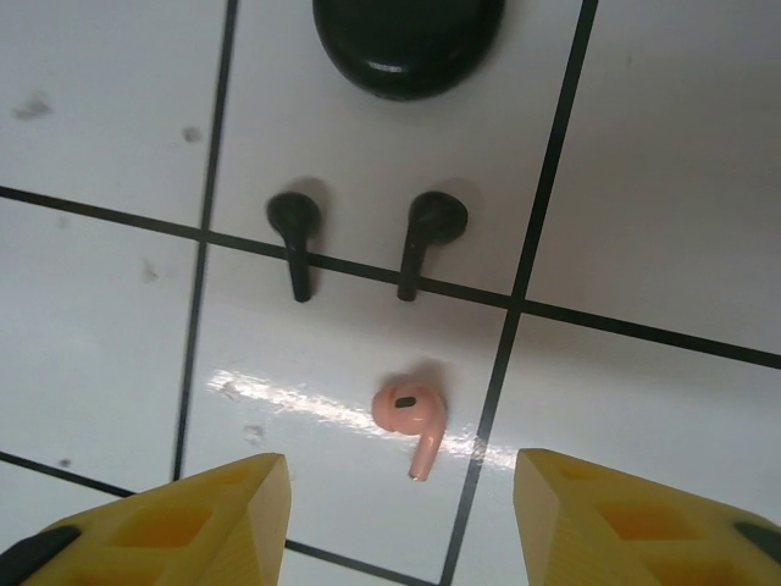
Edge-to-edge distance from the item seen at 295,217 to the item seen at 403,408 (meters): 0.035 m
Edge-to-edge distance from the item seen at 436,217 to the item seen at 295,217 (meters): 0.026 m
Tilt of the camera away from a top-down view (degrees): 13°
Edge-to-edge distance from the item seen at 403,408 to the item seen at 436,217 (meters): 0.024 m
